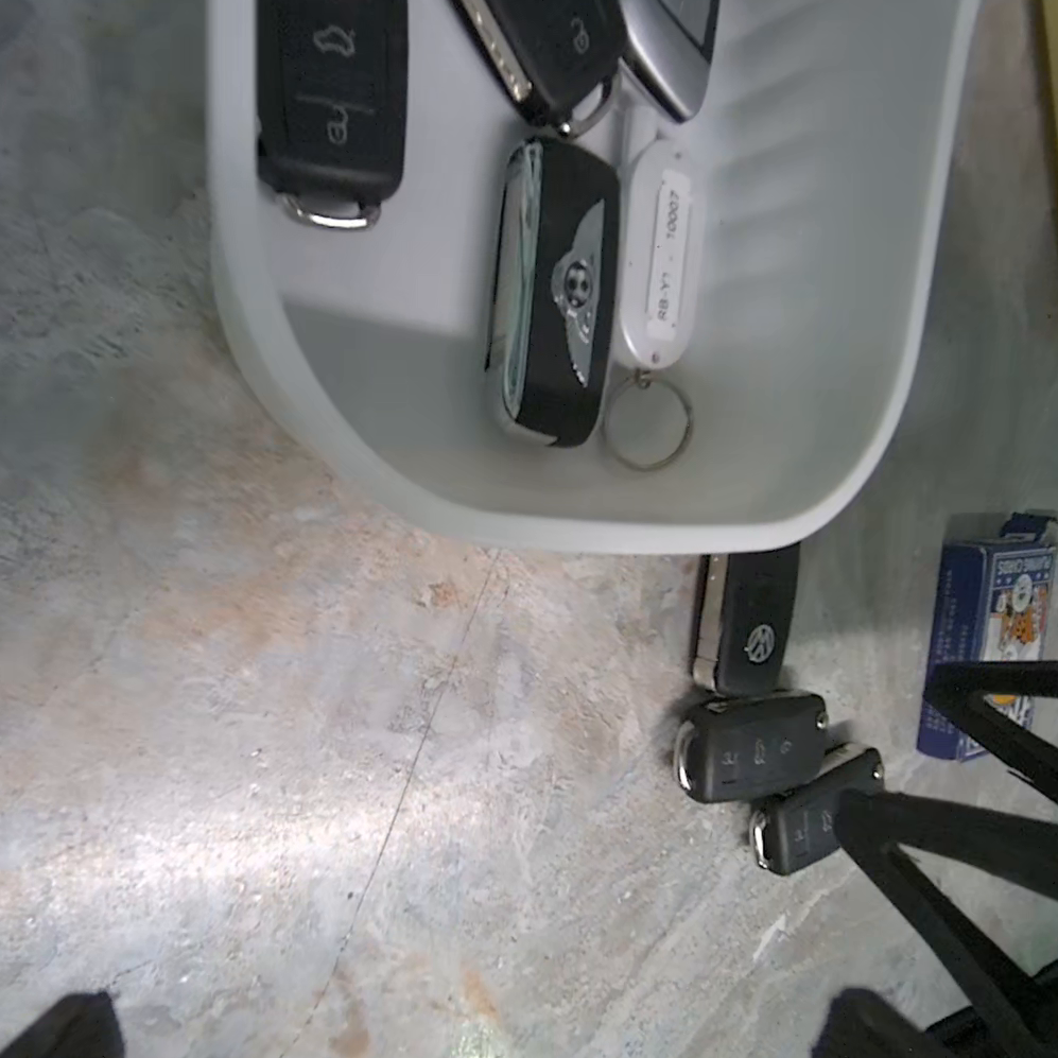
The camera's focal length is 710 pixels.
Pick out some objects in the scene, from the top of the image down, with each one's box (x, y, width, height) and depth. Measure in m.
black car key: [485, 137, 135, 310]; 0.173 m
black car key: [692, 544, 107, 152]; 0.232 m
black car key: [674, 692, 154, 111]; 0.240 m

